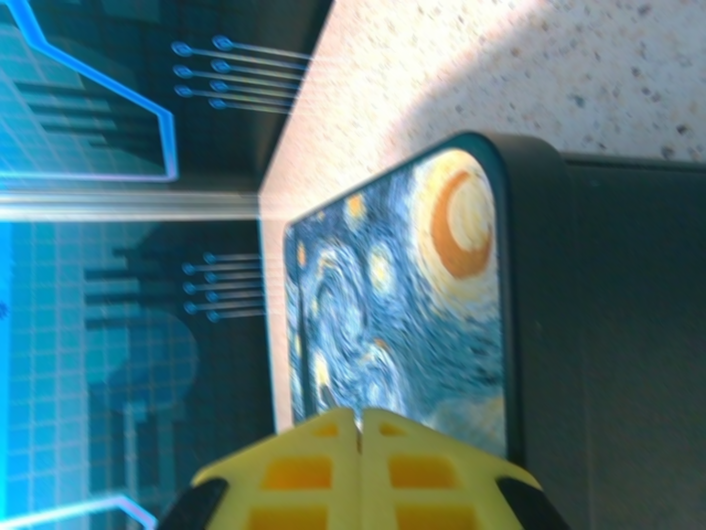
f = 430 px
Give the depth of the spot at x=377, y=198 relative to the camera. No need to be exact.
12 centimetres
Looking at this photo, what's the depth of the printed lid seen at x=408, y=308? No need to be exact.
10 centimetres
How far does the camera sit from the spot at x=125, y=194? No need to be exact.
76 centimetres
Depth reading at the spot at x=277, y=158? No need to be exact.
63 centimetres
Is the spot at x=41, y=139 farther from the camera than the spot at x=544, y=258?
Yes
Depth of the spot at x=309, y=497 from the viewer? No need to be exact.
6 centimetres
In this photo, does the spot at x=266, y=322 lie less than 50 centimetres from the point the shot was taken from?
No
